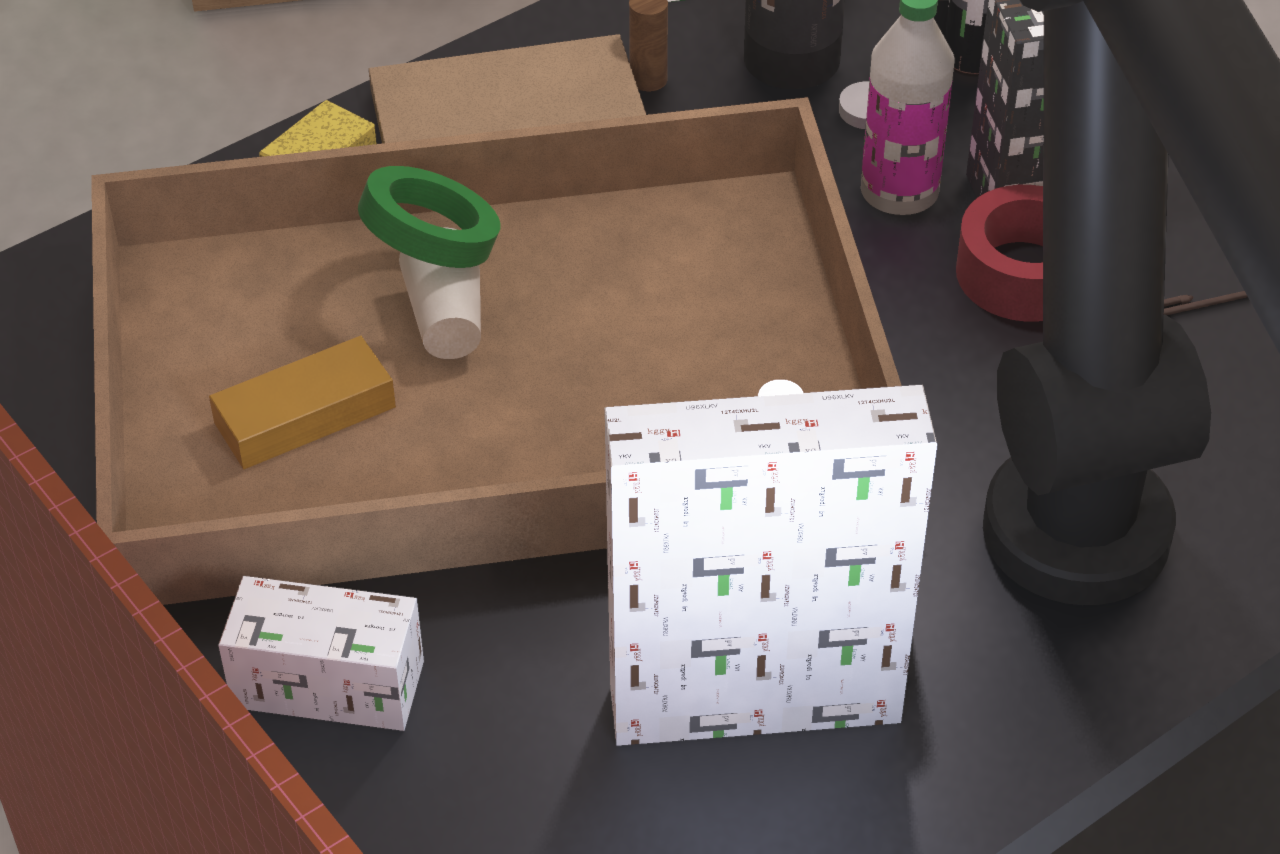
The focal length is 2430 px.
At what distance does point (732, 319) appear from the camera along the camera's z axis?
6.500ft

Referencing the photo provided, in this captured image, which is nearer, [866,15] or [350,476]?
[350,476]

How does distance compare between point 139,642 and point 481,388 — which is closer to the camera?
point 139,642

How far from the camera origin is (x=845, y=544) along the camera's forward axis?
156.0cm

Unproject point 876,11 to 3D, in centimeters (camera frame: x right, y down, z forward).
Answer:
(22.0, -38.6, 225.8)

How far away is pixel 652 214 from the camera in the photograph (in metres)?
2.07

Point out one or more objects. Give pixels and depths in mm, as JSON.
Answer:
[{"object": "cup", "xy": [444, 305], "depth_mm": 1912}]

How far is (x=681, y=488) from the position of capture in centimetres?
150.4

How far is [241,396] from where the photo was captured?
188.0cm

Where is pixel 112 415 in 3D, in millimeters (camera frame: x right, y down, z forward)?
(-398, -9, 1833)

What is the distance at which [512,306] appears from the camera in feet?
6.54

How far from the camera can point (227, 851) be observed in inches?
66.07

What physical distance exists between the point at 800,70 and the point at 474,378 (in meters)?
0.45

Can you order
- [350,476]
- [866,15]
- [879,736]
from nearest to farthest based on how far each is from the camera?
[879,736] → [350,476] → [866,15]

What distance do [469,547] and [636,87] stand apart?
21.16 inches

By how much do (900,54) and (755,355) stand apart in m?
0.27

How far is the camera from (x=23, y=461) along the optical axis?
1668mm

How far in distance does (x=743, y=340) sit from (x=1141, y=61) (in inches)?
23.08
